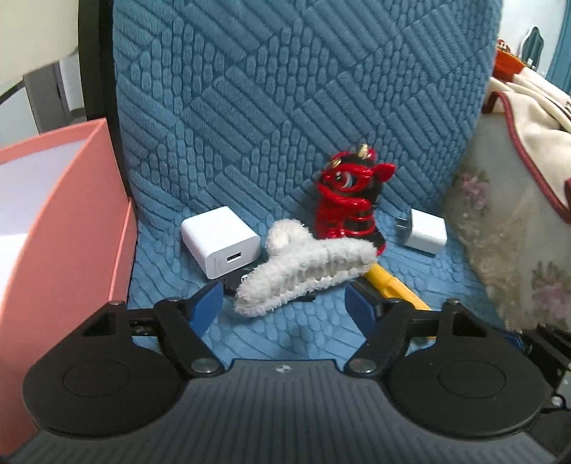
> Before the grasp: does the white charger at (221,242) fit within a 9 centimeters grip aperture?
yes
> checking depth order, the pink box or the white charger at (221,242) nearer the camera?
The pink box is closest.
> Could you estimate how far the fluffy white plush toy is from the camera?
It's about 18.4 centimeters away.
